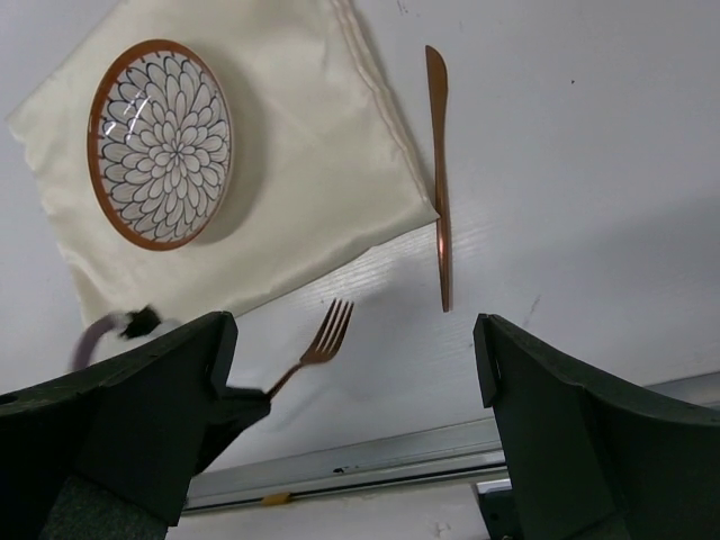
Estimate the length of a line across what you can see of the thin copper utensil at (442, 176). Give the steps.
Real size ~ 20.7 cm
Endpoints: (435, 49), (450, 308)
Apparent size = sqrt((450 - 435)**2 + (308 - 49)**2) = 259 px
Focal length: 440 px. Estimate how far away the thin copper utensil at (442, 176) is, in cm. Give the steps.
Depth = focal length * real size / apparent size = 440 * 20.7 / 259 = 35.2 cm
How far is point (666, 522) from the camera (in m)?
0.06
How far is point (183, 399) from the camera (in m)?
0.12
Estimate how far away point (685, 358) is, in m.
0.30
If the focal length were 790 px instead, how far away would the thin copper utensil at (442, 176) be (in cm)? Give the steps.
Depth = focal length * real size / apparent size = 790 * 20.7 / 259 = 63.1 cm
